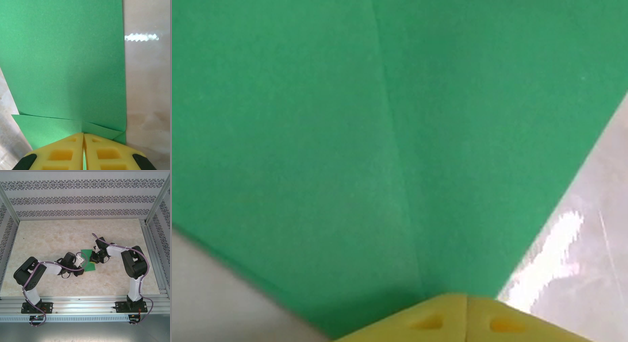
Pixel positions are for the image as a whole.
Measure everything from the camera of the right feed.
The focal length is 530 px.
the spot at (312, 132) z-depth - 0.095m
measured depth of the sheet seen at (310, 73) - 0.097m
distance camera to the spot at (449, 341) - 0.077m
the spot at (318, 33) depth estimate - 0.098m
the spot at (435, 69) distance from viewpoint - 0.105m
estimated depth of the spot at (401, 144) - 0.100m
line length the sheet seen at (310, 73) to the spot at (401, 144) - 0.021m
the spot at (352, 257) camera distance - 0.094m
